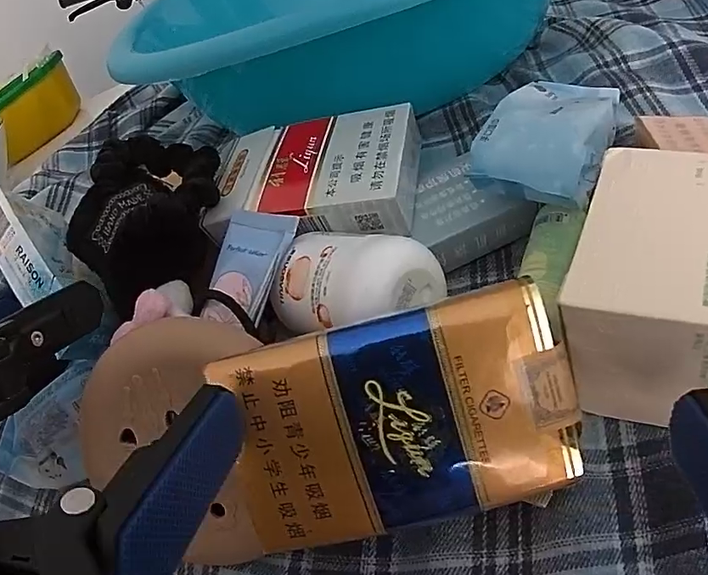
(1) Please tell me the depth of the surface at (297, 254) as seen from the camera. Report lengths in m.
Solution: 0.176
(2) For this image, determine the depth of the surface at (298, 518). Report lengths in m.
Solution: 0.123
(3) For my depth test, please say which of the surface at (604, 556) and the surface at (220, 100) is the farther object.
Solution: surface at (220, 100)
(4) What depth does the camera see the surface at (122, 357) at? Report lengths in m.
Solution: 0.150
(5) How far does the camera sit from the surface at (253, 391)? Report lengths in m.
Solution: 0.124
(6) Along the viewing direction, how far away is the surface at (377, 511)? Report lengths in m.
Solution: 0.119
